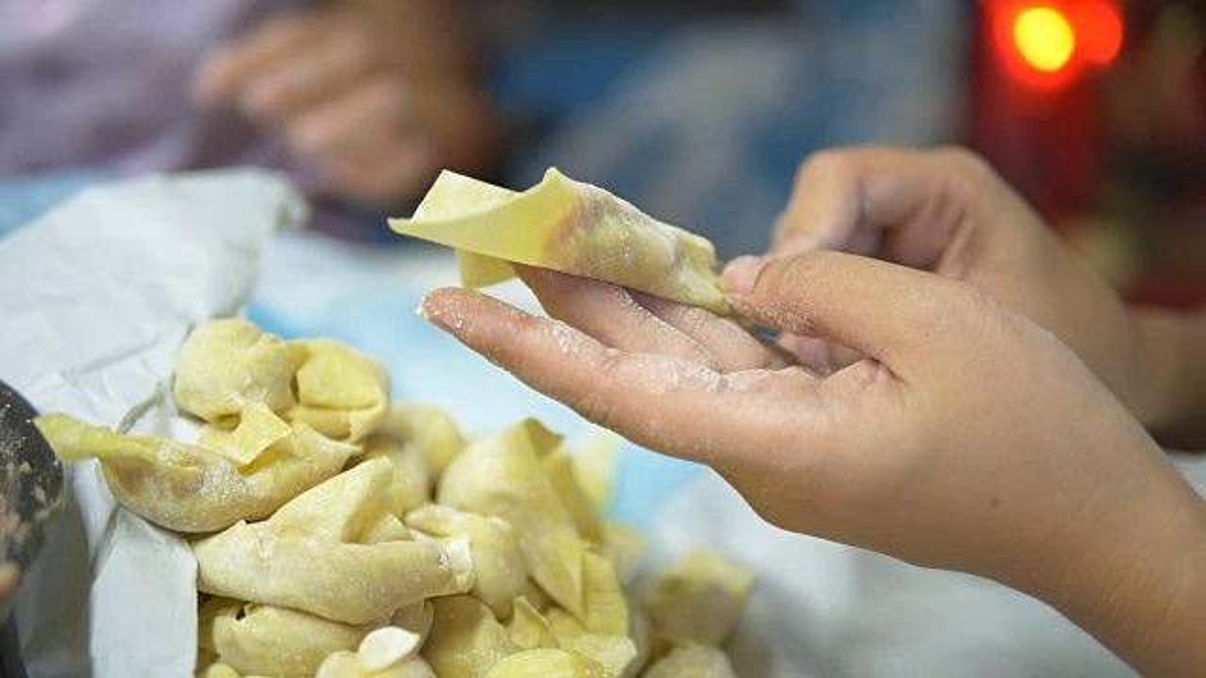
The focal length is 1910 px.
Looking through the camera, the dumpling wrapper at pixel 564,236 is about 423 millimeters away.
